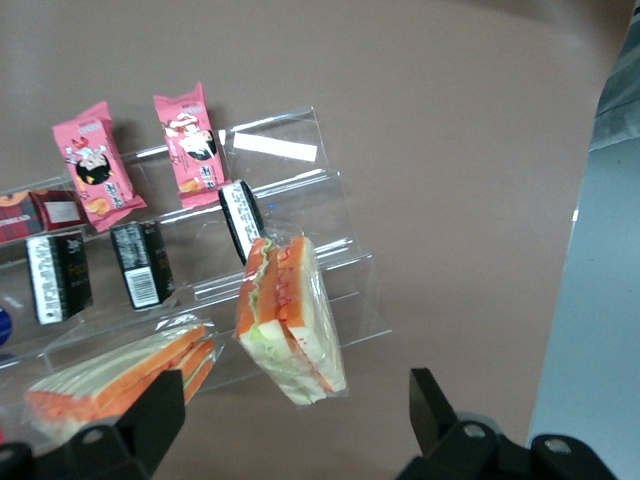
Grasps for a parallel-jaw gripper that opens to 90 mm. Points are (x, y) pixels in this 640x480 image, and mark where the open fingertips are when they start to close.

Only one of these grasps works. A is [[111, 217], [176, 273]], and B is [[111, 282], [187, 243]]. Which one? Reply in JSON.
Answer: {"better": "B", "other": "slips"}

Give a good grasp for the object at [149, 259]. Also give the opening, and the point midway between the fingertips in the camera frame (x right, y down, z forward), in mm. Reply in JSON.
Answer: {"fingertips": [[115, 271], [182, 257]], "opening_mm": 62, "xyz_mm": [-161, 22, 354]}

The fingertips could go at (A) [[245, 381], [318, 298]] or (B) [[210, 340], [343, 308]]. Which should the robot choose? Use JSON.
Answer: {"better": "B", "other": "slips"}

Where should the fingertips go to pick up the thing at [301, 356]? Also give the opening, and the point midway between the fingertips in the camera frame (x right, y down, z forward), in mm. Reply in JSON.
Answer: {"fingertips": [[219, 359], [349, 327]], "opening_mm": 88, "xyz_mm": [-26, 69, 257]}

